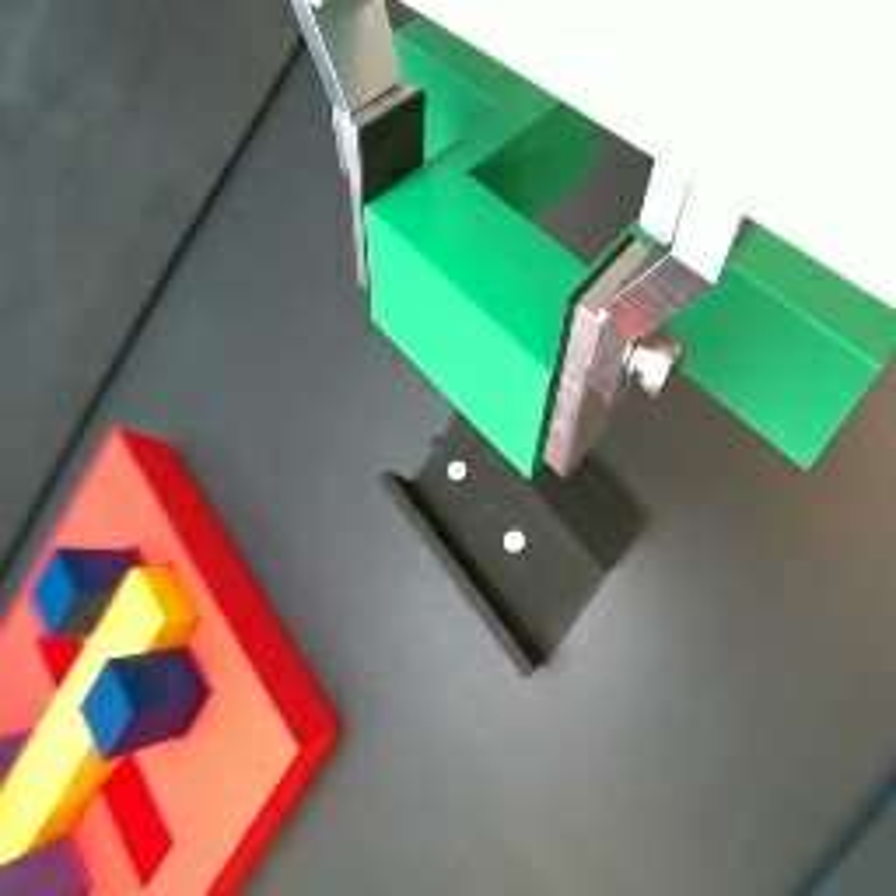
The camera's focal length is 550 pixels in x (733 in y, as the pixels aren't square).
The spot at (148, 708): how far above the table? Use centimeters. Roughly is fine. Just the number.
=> 10
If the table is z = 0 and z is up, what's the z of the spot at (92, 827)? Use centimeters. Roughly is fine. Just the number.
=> 5
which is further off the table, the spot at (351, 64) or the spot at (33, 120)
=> spot at (351, 64)
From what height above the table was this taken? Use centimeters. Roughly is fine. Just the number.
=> 34
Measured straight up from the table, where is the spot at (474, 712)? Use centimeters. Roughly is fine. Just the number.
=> 0
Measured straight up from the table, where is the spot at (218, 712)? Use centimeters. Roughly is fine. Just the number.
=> 5
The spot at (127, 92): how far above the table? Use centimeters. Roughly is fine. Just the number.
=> 7
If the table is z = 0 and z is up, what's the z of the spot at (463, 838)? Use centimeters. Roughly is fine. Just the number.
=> 0
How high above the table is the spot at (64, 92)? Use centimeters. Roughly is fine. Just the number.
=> 9
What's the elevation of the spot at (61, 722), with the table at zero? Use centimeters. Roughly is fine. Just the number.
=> 8
